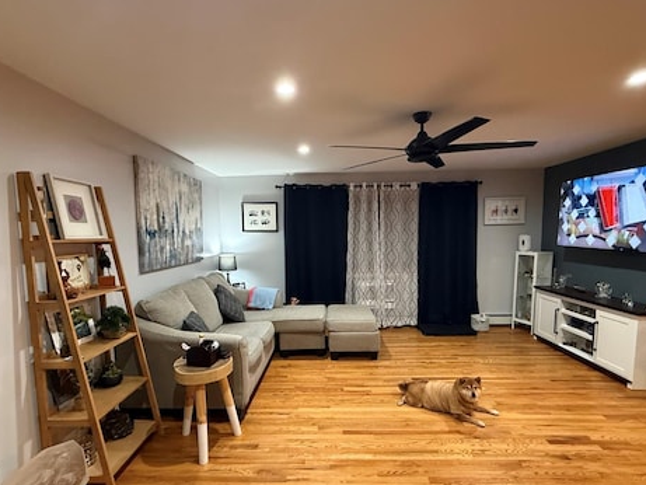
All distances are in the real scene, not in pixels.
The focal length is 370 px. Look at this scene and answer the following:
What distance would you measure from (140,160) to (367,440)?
294 cm

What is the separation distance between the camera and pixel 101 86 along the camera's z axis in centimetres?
221

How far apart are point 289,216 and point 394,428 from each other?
3458 mm

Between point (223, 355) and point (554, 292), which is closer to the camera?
point (223, 355)

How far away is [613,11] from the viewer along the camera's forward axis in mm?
1562

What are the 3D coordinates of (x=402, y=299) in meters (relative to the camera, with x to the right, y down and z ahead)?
(1.20, 0.88, 5.52)

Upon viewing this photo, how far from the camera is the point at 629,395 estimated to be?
3.17m

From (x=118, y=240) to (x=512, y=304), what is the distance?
17.3ft

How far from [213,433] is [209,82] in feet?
7.82

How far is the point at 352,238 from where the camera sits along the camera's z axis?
18.0 ft

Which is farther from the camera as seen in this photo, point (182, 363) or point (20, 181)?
point (182, 363)

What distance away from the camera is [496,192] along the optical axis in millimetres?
5478

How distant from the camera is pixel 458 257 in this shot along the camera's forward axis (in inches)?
214

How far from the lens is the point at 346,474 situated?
2.14 meters

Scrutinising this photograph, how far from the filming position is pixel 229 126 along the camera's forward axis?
3.03 m

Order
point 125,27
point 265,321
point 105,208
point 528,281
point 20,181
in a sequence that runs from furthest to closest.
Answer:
1. point 528,281
2. point 265,321
3. point 105,208
4. point 20,181
5. point 125,27

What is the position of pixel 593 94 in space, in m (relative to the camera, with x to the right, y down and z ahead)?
(1.75, -0.94, 2.48)

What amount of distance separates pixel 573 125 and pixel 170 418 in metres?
4.12

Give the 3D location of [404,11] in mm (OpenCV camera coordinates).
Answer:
(321, -909, 1537)

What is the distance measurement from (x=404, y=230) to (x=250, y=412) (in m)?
3.53

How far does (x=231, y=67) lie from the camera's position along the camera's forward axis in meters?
1.99

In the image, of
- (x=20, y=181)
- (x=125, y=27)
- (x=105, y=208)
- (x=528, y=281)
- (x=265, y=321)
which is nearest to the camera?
(x=125, y=27)

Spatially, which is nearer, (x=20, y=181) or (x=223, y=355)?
(x=20, y=181)
